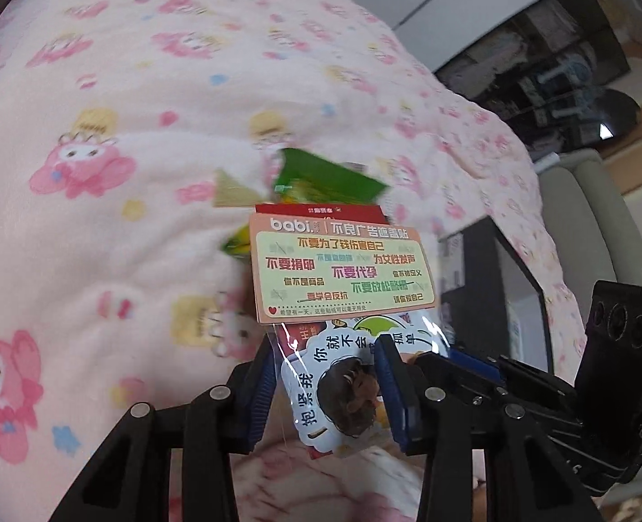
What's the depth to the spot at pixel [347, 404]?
0.128 m
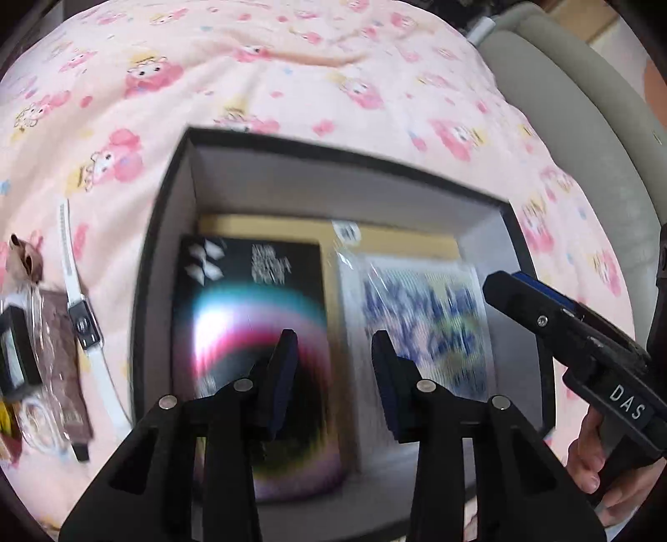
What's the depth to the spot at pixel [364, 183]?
0.187 m
